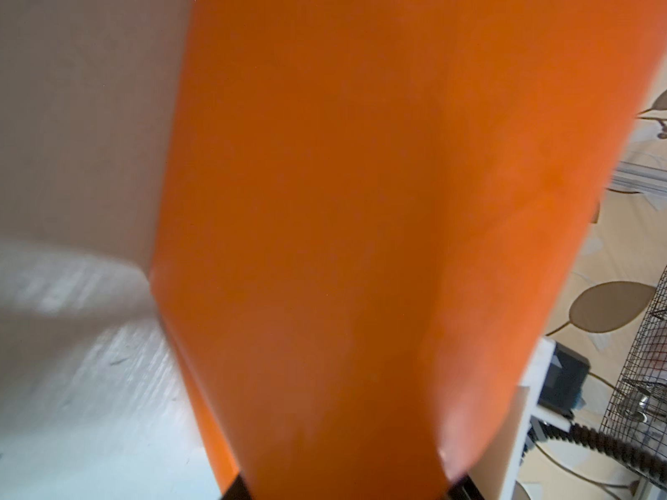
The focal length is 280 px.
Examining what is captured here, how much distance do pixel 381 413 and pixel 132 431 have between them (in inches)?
3.57

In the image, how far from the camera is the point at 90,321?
75 millimetres

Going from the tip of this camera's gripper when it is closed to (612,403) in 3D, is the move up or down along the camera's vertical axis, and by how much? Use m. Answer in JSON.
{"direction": "down", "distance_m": 0.203}

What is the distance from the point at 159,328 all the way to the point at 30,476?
0.152 ft

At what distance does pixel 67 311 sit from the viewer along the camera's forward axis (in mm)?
70

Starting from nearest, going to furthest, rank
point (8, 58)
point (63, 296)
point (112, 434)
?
1. point (8, 58)
2. point (63, 296)
3. point (112, 434)

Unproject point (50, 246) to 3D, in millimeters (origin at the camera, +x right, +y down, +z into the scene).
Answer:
(-63, -1, 62)

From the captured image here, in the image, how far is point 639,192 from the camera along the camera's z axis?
1.889 ft

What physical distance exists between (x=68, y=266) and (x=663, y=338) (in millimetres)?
706

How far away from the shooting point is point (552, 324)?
0.579 m

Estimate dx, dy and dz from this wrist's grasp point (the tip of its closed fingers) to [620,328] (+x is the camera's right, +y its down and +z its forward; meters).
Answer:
(0.557, 0.093, 0.435)

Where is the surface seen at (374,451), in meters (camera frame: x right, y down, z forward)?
(0.010, 0.046, 0.068)

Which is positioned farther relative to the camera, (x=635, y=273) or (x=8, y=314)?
(x=635, y=273)

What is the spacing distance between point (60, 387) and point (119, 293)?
27 mm

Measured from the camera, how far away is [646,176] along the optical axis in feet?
1.835

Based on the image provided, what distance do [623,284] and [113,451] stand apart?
2.613 feet

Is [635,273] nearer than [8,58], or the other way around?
[8,58]

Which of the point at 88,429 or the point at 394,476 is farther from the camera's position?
the point at 88,429

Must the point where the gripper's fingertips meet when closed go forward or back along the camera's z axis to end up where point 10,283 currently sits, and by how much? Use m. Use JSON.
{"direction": "back", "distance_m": 0.034}

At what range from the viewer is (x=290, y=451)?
6.7cm

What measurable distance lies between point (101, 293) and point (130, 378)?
3.3cm

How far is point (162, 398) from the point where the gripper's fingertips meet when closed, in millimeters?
65

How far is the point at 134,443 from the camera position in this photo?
0.102m

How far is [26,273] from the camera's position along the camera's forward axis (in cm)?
6.1

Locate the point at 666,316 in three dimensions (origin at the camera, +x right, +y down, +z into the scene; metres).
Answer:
(0.552, 0.103, 0.450)

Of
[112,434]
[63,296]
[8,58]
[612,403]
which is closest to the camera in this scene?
[8,58]

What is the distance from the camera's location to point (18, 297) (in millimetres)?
62
